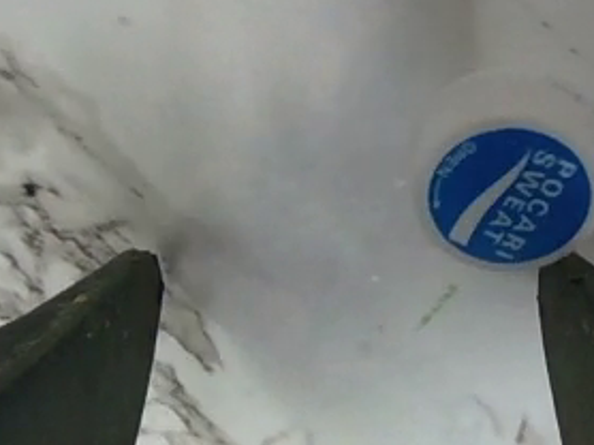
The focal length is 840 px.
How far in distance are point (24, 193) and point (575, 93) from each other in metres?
0.099

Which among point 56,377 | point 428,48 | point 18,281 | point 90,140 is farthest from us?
point 18,281

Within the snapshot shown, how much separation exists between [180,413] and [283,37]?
0.298 ft

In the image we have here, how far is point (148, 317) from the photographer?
147mm

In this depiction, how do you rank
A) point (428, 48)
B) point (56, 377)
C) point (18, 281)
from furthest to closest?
point (18, 281) → point (428, 48) → point (56, 377)

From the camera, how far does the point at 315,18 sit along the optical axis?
129 mm

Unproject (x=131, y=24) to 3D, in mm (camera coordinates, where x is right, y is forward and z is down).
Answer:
(-26, 135, -32)

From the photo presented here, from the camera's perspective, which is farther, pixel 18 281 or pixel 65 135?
pixel 18 281

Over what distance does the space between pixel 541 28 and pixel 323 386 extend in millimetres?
87

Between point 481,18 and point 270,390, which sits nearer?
point 481,18

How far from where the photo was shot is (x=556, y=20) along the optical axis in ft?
0.402

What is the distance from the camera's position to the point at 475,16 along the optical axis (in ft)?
0.408

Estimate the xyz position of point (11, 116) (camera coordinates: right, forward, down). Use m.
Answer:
(-0.049, 0.149, -0.018)

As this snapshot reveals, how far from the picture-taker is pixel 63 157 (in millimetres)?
152

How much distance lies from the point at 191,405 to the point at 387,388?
1.67 inches

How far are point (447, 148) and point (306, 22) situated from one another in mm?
31

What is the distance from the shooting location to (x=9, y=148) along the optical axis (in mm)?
153

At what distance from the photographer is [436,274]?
154 millimetres

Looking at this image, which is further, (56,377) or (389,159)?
(389,159)

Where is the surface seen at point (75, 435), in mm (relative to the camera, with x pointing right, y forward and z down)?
(-28, 114, 27)

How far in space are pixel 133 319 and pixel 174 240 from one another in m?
0.024

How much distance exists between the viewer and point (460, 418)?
17.4cm

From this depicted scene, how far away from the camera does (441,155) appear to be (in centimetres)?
13.7
